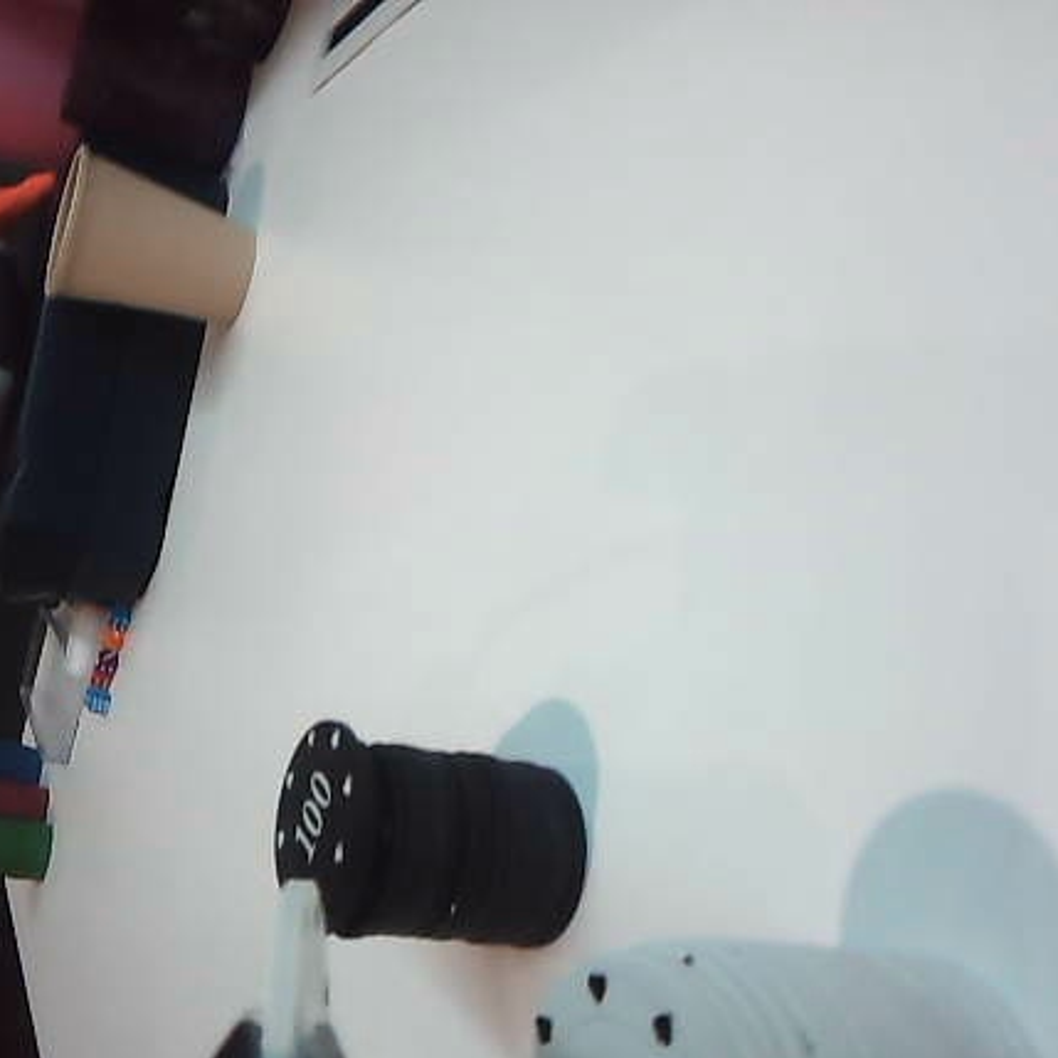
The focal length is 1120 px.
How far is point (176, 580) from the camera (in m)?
0.58
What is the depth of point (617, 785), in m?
0.22
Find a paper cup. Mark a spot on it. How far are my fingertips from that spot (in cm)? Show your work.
Where the fingertips would meet: at (281, 1025), depth ~ 9.6 cm
Paper cup: at (134, 245), depth ~ 54.3 cm
Forward = object depth - fingertip depth = 54.3 - 9.6 = 44.7 cm
Right of the fingertips ~ -11.3 cm
Down from the fingertips ~ -20.3 cm
Straight-line distance = sqrt(forward**2 + right**2 + down**2) = sqrt(44.7**2 + (-11.3)**2 + (-20.3)**2) = 50.4 cm
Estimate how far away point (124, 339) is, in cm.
60.9
